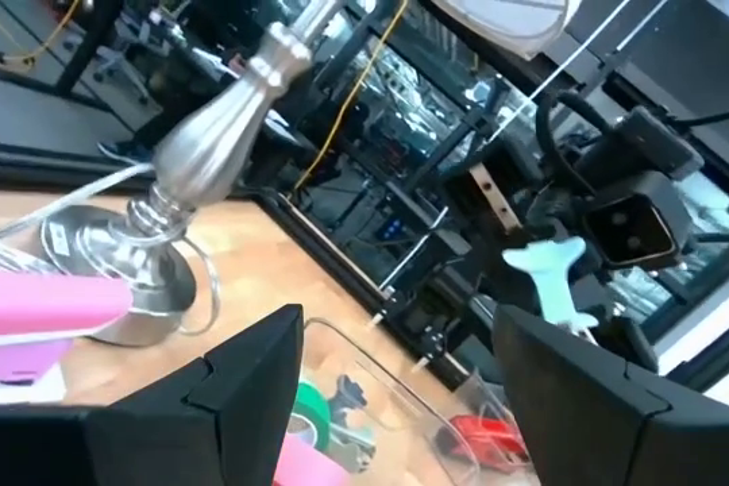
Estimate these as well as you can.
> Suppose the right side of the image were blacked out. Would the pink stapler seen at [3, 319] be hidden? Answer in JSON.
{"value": "no"}
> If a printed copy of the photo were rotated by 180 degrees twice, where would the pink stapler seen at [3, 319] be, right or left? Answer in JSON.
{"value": "left"}
